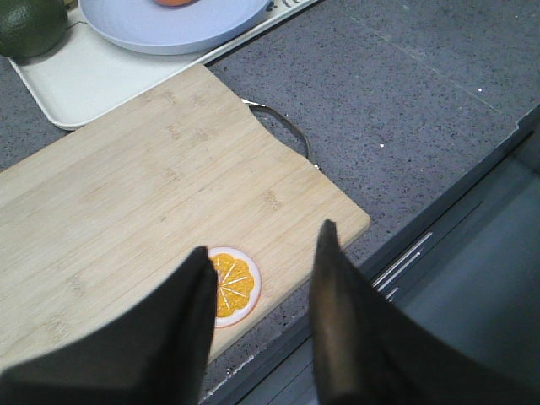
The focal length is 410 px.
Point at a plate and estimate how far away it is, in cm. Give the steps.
Pixel: (141, 25)
Endpoints: (92, 27), (251, 27)
Size in the image = 251 − 92 = 159 px
Physical size ≈ 16.9 cm
Depth = focal length × physical size / size in the image = 410 × 16.9 / 159 = 43.6 cm
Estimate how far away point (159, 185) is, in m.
0.344
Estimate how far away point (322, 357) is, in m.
0.101
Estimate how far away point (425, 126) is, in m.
0.380
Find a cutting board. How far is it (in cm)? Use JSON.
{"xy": [177, 172], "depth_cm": 35.0}
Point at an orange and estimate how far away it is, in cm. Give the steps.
Pixel: (239, 276)
Endpoints: (233, 249), (240, 320)
Size in the image = √((240 − 233)² + (320 − 249)²) = 71 px
Physical size ≈ 5.1 cm
Depth = focal length × physical size / size in the image = 410 × 5.1 / 71 = 29.5 cm
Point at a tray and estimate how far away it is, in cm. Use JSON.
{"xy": [89, 75], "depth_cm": 44.0}
